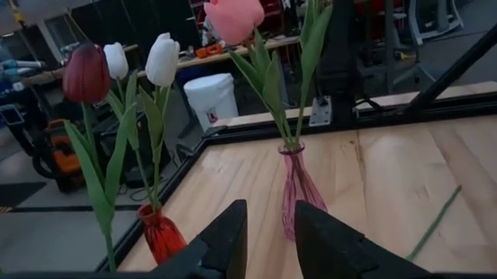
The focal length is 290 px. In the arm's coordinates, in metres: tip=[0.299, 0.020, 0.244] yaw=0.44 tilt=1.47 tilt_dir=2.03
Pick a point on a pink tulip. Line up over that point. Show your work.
Pink tulip: pixel (235, 16)
Spot straight below the gripper: below the picture
Gap right in the picture ≈ -0.006 m
Gap up in the picture ≈ 0.198 m
Picture right, in the arm's axes = (cos(yaw), sin(yaw)) = (cos(0.44), sin(0.44)) = (0.905, 0.426)
Picture up, in the arm's axes = (-sin(yaw), cos(yaw)) = (-0.426, 0.905)
Move = gap right × picture right + gap up × picture up = -0.006 × (0.905, 0.426) + 0.198 × (-0.426, 0.905) = (-0.090, 0.177) m
Target = tip + move = (0.299, 0.020) + (-0.090, 0.177) = (0.209, 0.197) m
Length of the move = √((-0.090)² + 0.177²) = 0.199 m
Lined up to begin with (within 0.02 m)? 0.199 ≥ 0.02, so no
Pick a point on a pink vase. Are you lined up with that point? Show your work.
Pink vase: pixel (302, 190)
Spot straight below the gripper: below the picture
Gap right in the picture ≈ 0.031 m
Gap up in the picture ≈ 0.252 m
Picture right, in the arm's axes = (cos(yaw), sin(yaw)) = (cos(0.44), sin(0.44)) = (0.905, 0.426)
Picture up, in the arm's axes = (-sin(yaw), cos(yaw)) = (-0.426, 0.905)
Move = gap right × picture right + gap up × picture up = 0.031 × (0.905, 0.426) + 0.252 × (-0.426, 0.905) = (-0.079, 0.241) m
Target = tip + move = (0.299, 0.020) + (-0.079, 0.241) = (0.220, 0.261) m
Length of the move = √((-0.079)² + 0.241²) = 0.254 m
Lined up (within 0.02 m)? 0.254 ≥ 0.02, so no
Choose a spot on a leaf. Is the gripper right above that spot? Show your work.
Leaf: pixel (130, 117)
Spot straight below the gripper: below the picture
Gap right in the picture ≈ -0.111 m
Gap up in the picture ≈ 0.153 m
Picture right, in the arm's axes = (cos(yaw), sin(yaw)) = (cos(0.44), sin(0.44)) = (0.905, 0.426)
Picture up, in the arm's axes = (-sin(yaw), cos(yaw)) = (-0.426, 0.905)
Move = gap right × picture right + gap up × picture up = -0.111 × (0.905, 0.426) + 0.153 × (-0.426, 0.905) = (-0.166, 0.091) m
Target = tip + move = (0.299, 0.020) + (-0.166, 0.091) = (0.133, 0.111) m
Length of the move = √((-0.166)² + 0.091²) = 0.189 m
Lined up (within 0.02 m)? 0.189 ≥ 0.02, so no
